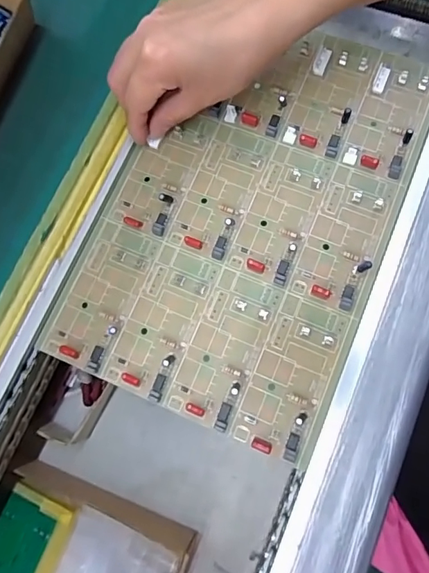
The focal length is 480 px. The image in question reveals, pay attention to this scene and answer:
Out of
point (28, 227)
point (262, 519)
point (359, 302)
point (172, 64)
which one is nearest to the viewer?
point (172, 64)

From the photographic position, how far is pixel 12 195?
339mm

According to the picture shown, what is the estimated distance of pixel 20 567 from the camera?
0.382 m

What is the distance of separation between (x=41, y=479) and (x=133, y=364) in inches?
5.87

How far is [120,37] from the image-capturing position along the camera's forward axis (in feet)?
1.242

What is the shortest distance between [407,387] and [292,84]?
222 mm

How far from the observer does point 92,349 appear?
323 mm

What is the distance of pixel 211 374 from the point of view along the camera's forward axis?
311 millimetres

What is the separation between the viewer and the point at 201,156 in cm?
33.8

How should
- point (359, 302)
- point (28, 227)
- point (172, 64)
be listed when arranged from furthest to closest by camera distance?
1. point (28, 227)
2. point (359, 302)
3. point (172, 64)

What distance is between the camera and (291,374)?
30.4 cm

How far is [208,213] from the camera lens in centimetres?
32.9

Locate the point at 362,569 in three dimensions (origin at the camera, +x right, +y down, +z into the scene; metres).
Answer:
(0.082, 0.151, 0.272)

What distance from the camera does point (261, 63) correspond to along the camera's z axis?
28.0 cm

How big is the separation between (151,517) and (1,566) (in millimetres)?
111

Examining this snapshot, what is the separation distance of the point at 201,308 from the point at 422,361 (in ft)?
0.460

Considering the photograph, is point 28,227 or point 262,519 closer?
point 28,227

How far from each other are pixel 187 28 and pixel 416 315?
216 mm

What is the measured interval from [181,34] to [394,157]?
6.34 inches

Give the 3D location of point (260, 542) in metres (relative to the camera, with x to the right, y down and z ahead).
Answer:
(0.038, 0.192, 0.388)

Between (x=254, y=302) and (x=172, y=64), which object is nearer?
(x=172, y=64)

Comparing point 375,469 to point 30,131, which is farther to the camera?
point 30,131

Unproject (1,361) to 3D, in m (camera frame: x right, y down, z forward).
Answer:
(-0.134, 0.045, 0.323)
